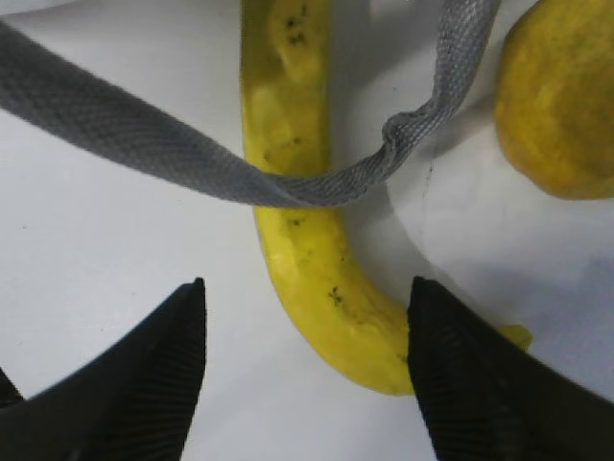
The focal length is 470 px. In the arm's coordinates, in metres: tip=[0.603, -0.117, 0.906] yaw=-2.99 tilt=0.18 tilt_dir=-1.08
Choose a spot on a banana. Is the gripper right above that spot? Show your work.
Banana: pixel (307, 245)
Going straight down, the gripper lands at: (310, 247)
Offset right in the picture ≈ -0.002 m
Offset up in the picture ≈ 0.001 m
Picture right, in the arm's axes = (cos(yaw), sin(yaw)) = (cos(-2.99), sin(-2.99)) = (-0.989, -0.151)
Picture up, in the arm's axes = (-sin(yaw), cos(yaw)) = (0.151, -0.989)
Move = offset right × picture right + offset up × picture up = -0.002 × (-0.989, -0.151) + 0.001 × (0.151, -0.989) = (0.002, -0.001) m
Target = tip + move = (0.603, -0.117) + (0.002, -0.001) = (0.605, -0.118) m
Length of the move = √(0.002² + (-0.001)²) = 0.002 m
Lined up (within 0.02 m)? 0.002 < 0.02, so yes
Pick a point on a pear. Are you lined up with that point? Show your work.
Pear: pixel (561, 107)
Going straight down, the gripper lands at: (310, 247)
Offset right in the picture ≈ 0.077 m
Offset up in the picture ≈ 0.050 m
Picture right, in the arm's axes = (cos(yaw), sin(yaw)) = (cos(-2.99), sin(-2.99)) = (-0.989, -0.151)
Picture up, in the arm's axes = (-sin(yaw), cos(yaw)) = (0.151, -0.989)
Move = offset right × picture right + offset up × picture up = 0.077 × (-0.989, -0.151) + 0.050 × (0.151, -0.989) = (-0.069, -0.061) m
Target = tip + move = (0.603, -0.117) + (-0.069, -0.061) = (0.534, -0.178) m
Length of the move = √((-0.069)² + (-0.061)²) = 0.092 m
Lined up (within 0.02 m)? 0.092 ≥ 0.02, so no
